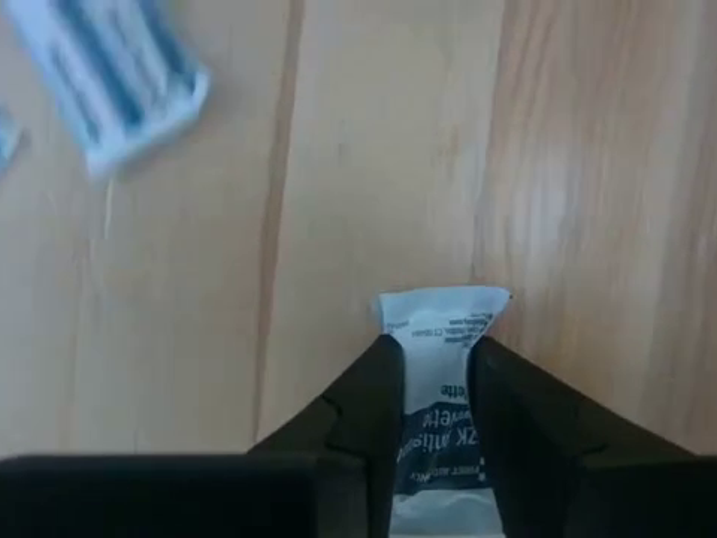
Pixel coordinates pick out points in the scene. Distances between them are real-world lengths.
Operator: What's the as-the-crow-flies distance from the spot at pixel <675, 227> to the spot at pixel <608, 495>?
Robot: About 7.6 cm
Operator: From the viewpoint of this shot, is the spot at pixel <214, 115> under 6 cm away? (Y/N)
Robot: N
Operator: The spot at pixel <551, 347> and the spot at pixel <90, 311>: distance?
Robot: About 10.2 cm
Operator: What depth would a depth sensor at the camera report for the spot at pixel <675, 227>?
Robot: About 10.2 cm
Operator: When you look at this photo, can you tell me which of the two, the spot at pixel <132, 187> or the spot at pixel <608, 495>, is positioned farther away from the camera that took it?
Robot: The spot at pixel <132, 187>
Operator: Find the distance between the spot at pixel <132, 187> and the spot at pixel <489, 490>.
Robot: About 10.2 cm
